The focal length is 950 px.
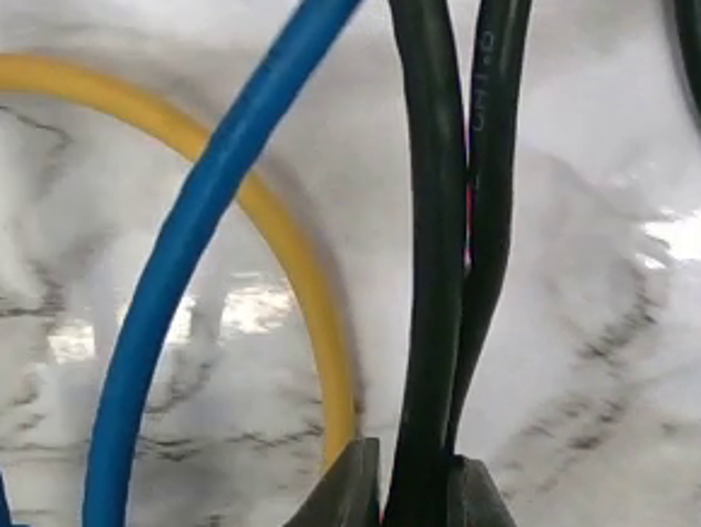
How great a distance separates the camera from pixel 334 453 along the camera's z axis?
0.565ft

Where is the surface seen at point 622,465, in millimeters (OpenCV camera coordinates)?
(51, 38, 172)

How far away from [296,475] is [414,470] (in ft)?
0.182

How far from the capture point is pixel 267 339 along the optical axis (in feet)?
0.557

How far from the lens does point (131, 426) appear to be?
15.8cm

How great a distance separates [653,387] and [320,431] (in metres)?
0.062

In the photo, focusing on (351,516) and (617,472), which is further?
(617,472)

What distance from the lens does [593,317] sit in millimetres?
164

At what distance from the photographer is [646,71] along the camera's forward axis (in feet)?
0.493

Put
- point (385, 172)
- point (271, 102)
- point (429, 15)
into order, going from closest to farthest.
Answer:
1. point (429, 15)
2. point (271, 102)
3. point (385, 172)

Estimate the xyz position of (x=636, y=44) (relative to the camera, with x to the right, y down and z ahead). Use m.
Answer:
(0.045, -0.035, 0.149)

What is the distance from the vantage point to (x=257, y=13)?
153 mm

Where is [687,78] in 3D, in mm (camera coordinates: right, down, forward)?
(54, -30, 149)

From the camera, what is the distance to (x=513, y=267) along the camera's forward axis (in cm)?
16.2

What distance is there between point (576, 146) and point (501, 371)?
0.042 meters

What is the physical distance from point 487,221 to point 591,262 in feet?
0.161

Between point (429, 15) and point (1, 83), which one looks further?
point (1, 83)

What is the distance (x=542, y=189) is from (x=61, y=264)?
8.3 centimetres

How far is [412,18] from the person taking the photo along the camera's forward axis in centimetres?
10.3

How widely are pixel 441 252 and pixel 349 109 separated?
5.0 centimetres

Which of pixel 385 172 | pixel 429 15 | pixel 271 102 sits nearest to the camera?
pixel 429 15

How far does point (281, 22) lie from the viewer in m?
0.153

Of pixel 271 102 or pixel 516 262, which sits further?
pixel 516 262
